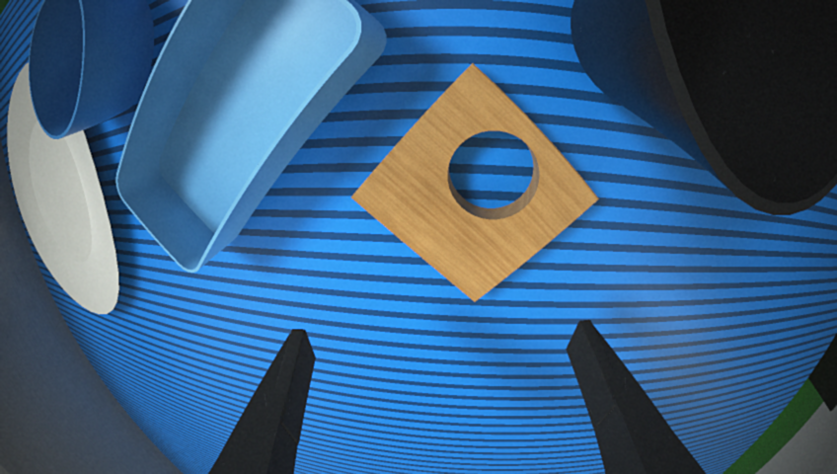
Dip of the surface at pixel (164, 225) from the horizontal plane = 90°
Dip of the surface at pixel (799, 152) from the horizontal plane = 80°
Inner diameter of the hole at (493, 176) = 3.5 cm
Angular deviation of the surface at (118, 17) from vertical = 4°
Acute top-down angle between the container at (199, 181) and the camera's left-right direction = 45°
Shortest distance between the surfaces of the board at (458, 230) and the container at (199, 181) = 2.9 cm
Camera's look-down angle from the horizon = 63°
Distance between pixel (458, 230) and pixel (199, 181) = 13.6 cm
